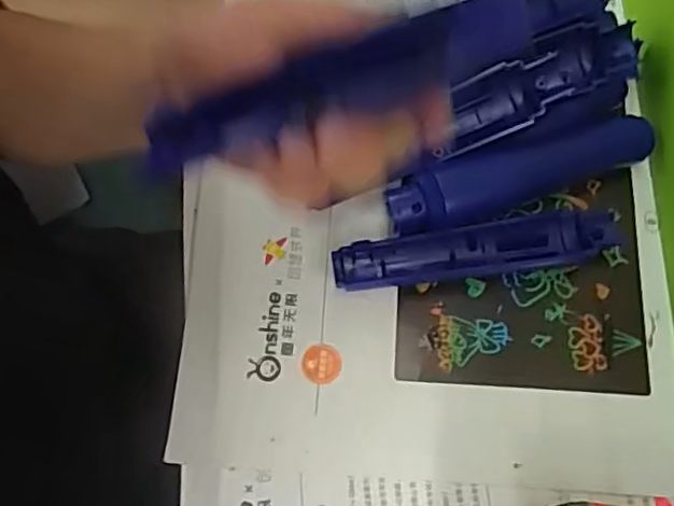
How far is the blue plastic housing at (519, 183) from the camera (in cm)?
39.3
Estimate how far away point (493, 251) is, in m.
0.377
